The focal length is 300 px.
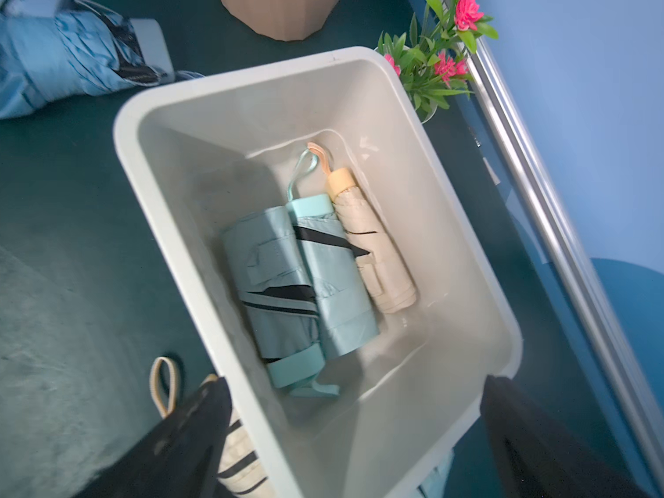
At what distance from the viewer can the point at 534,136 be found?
393 millimetres

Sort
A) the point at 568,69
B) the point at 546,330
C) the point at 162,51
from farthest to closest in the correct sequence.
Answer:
1. the point at 546,330
2. the point at 568,69
3. the point at 162,51

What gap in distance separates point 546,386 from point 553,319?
0.324 ft

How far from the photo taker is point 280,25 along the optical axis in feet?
1.073

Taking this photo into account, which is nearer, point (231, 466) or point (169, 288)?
point (231, 466)

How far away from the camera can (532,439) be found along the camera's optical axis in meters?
0.069

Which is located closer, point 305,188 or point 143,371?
point 143,371

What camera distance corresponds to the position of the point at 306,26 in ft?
1.113

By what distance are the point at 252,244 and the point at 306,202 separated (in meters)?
0.077

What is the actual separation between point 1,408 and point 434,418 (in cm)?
34.4

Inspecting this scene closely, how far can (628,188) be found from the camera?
0.322 metres

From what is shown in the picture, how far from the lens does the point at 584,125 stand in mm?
339

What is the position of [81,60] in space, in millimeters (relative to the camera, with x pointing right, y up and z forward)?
(-216, 153, 264)

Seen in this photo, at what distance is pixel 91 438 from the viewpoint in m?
0.269

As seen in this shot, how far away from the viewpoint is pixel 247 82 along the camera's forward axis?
0.690 feet

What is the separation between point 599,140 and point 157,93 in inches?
17.95

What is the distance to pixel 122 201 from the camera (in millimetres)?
303

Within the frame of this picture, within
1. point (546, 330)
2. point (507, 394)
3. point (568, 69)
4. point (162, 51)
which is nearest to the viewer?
point (507, 394)

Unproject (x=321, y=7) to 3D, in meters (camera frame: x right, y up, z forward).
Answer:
(-0.012, 0.255, 0.326)

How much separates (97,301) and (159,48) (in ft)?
0.750

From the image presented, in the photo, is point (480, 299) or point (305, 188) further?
point (305, 188)

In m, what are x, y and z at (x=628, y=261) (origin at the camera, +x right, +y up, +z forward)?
(0.372, -0.015, 0.346)

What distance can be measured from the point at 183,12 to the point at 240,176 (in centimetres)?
21.7
